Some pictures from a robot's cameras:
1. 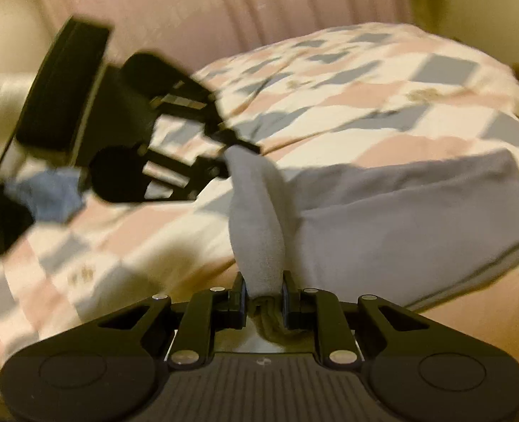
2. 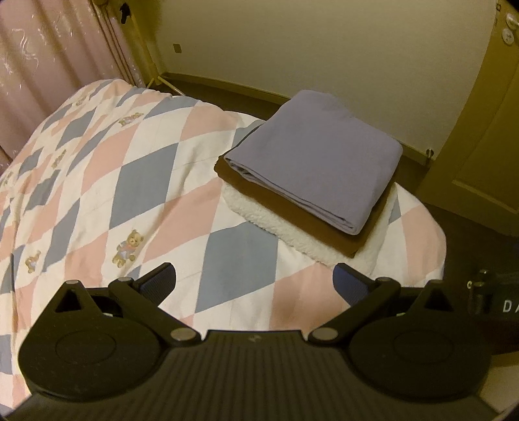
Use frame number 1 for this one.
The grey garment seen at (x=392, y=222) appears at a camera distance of 0.249m.
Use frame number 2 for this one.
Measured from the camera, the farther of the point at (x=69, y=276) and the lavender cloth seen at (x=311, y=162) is the point at (x=69, y=276).
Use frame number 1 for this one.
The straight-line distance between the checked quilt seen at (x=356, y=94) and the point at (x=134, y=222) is 0.536m.
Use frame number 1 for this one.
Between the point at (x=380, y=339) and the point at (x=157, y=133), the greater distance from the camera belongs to the point at (x=157, y=133).
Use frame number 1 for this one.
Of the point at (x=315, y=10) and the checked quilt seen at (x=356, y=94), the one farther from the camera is the point at (x=315, y=10).
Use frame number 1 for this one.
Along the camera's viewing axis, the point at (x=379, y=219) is 0.257m out.
